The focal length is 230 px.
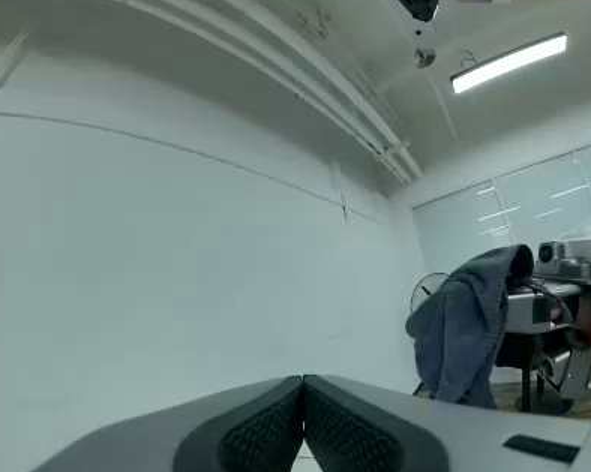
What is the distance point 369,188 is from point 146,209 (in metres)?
2.228

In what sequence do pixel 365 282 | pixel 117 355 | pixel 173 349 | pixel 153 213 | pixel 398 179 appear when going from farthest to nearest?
1. pixel 398 179
2. pixel 365 282
3. pixel 153 213
4. pixel 173 349
5. pixel 117 355

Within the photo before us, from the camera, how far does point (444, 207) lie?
237.7cm

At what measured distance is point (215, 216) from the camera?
112.7cm

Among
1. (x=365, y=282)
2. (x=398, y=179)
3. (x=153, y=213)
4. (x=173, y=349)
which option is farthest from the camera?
(x=398, y=179)

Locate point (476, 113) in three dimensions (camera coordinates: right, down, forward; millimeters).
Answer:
(2152, -1557, 2193)

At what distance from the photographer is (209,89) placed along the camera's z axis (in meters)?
1.431

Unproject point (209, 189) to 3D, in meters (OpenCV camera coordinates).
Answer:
(-0.454, -0.254, 1.162)

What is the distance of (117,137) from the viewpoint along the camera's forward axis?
35.68 inches

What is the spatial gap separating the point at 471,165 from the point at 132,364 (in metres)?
3.321

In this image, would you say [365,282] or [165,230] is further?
[365,282]

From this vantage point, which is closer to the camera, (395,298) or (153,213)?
(153,213)

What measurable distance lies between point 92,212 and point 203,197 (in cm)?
52.2

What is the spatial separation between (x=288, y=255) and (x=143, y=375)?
968mm

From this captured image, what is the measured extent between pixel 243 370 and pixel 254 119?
1657mm

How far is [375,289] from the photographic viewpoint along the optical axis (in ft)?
6.238

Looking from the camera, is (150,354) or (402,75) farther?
(402,75)

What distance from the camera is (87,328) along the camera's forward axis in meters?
0.590

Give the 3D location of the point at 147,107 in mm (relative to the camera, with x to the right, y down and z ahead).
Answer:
(-812, -746, 1073)

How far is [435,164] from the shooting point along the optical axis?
2.487 m

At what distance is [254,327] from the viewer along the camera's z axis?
1.039 m

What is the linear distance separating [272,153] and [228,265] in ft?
3.015

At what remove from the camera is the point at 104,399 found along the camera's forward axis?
0.520m
